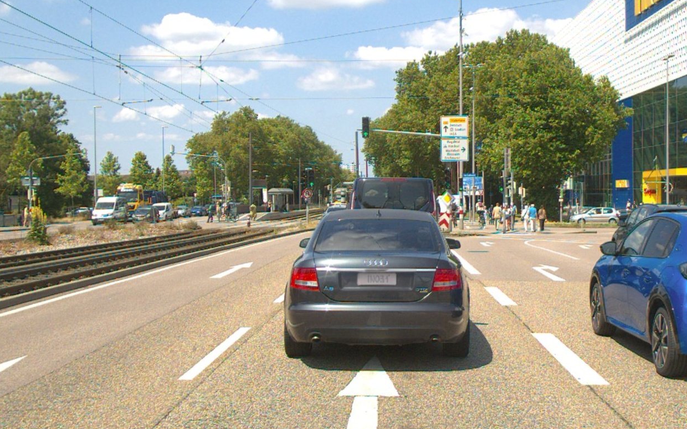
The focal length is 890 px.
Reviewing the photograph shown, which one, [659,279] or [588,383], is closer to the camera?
[588,383]

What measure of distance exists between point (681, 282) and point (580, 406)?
154 centimetres

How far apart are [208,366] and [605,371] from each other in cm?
370

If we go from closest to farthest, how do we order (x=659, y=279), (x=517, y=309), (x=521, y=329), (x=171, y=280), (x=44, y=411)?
(x=44, y=411) → (x=659, y=279) → (x=521, y=329) → (x=517, y=309) → (x=171, y=280)

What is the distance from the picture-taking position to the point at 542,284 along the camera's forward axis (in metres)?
17.1

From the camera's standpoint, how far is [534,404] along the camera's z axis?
689cm

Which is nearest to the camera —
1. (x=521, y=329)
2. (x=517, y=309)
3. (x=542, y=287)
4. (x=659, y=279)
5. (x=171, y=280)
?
(x=659, y=279)

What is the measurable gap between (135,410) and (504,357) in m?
3.80

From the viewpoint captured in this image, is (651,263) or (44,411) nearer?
(44,411)

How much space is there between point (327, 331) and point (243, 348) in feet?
5.69

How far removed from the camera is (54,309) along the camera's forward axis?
13023 millimetres

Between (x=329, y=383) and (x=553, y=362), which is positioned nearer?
(x=329, y=383)

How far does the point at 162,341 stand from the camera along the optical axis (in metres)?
10.1

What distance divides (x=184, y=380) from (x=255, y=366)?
81cm

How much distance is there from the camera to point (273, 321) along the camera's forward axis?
11.6m

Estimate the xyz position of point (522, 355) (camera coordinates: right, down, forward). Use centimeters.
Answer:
(183, 137, 905)

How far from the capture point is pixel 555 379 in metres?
7.70

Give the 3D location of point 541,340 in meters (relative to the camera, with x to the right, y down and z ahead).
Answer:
(2.22, 1.35, 9.93)

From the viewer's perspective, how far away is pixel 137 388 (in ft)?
24.4

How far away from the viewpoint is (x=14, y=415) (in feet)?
21.9

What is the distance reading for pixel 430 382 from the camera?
25.3ft

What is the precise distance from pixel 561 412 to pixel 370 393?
1871 mm

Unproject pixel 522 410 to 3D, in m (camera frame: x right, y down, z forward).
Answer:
(1.35, 1.41, 6.70)
